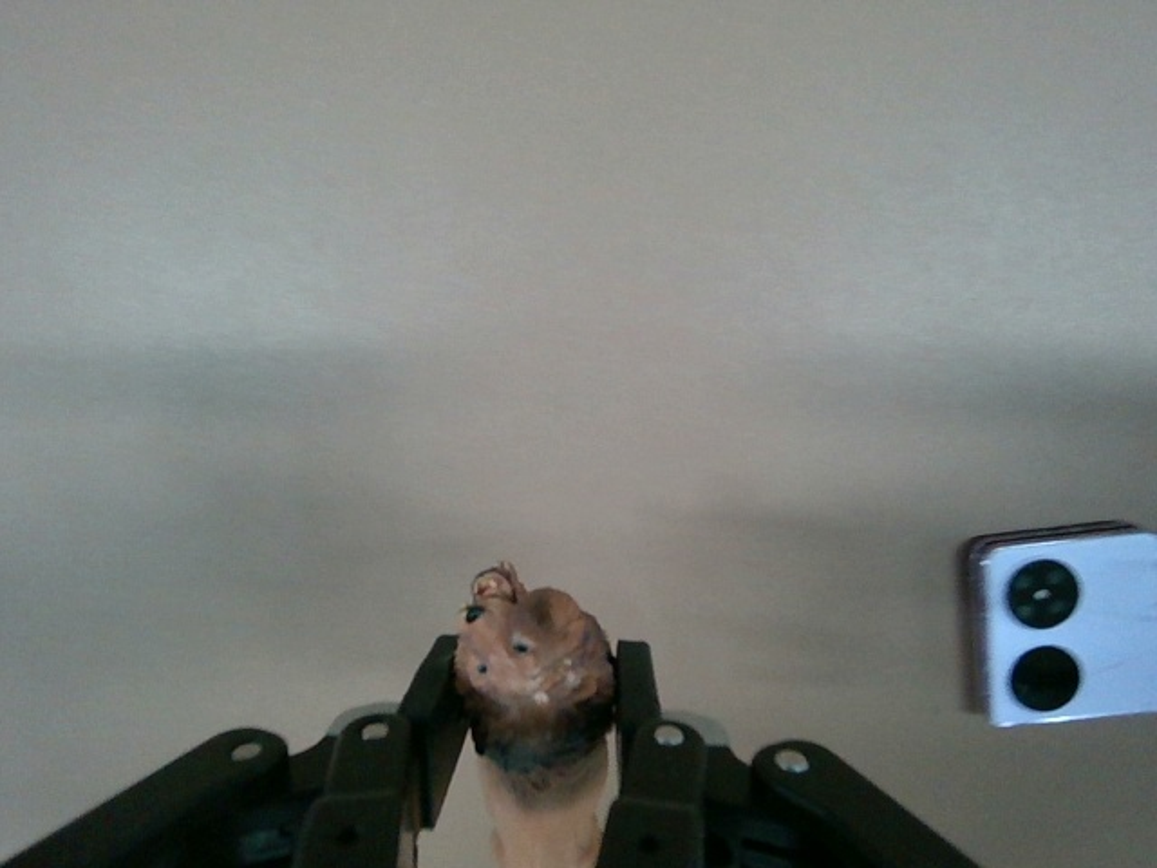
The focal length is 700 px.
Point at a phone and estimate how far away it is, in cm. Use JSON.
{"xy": [1058, 597], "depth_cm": 29.6}
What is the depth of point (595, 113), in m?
0.293
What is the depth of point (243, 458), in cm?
32.6
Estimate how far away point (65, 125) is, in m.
0.306
